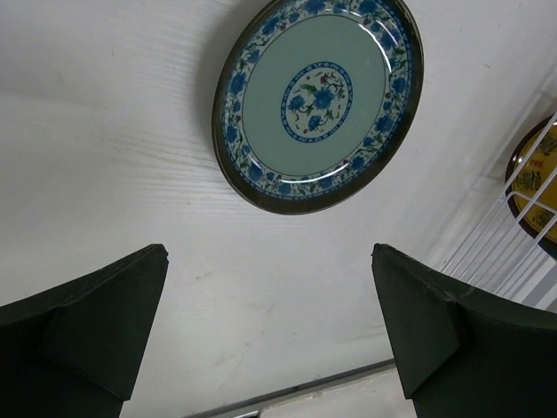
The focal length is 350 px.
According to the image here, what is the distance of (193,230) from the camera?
24.5cm

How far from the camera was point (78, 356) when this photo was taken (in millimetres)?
87

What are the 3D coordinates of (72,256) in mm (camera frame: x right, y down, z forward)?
(-129, 30, 215)

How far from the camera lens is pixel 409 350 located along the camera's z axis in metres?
0.109

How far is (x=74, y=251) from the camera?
214mm

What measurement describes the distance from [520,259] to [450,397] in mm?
591

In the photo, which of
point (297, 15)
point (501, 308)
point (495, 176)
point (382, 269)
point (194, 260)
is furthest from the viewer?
point (495, 176)

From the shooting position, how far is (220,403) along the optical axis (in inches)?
15.76

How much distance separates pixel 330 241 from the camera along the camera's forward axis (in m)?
0.318

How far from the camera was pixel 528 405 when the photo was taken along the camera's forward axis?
6.1cm

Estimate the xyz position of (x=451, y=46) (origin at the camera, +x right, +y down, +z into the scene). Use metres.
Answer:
(0.127, -0.119, 0.254)

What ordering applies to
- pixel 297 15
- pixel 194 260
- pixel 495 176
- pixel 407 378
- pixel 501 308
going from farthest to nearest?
pixel 495 176, pixel 194 260, pixel 297 15, pixel 407 378, pixel 501 308

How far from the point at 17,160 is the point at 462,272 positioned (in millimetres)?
515

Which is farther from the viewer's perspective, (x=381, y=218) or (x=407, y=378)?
(x=381, y=218)

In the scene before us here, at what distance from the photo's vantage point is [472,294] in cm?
8.8

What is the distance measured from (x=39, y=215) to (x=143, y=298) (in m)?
0.111

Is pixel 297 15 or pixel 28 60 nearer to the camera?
pixel 28 60

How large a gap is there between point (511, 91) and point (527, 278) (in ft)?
1.503

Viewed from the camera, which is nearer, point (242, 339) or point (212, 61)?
point (212, 61)

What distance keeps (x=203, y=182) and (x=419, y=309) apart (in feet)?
0.531

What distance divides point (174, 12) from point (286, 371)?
1.304ft

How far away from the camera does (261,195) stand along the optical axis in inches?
9.35

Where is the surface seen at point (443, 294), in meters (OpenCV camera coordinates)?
(0.042, 0.022, 0.088)
